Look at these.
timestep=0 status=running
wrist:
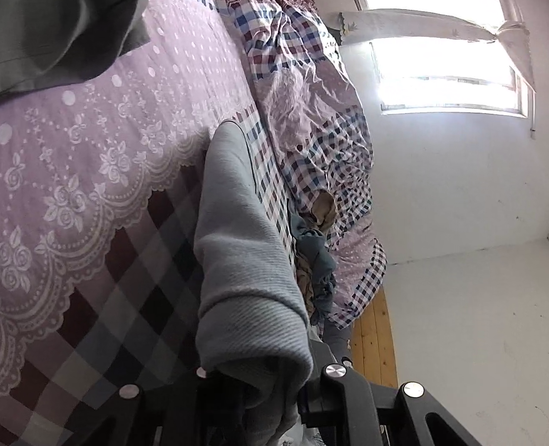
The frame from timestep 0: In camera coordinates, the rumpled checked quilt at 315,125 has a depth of 78.3 centimetres.
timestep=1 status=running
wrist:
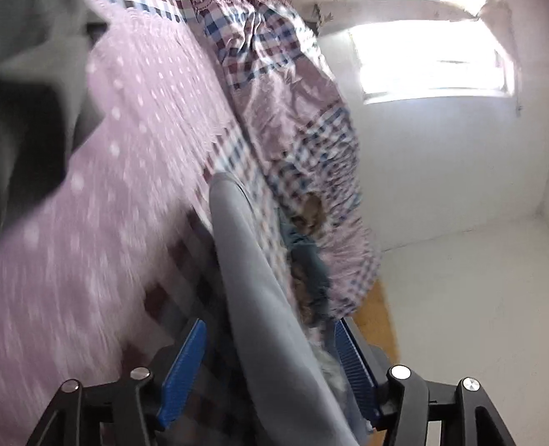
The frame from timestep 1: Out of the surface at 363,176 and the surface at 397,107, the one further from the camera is the surface at 363,176.
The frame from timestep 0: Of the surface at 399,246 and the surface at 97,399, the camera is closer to the surface at 97,399.
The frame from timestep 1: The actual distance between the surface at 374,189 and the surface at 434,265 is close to 74.9 centimetres.
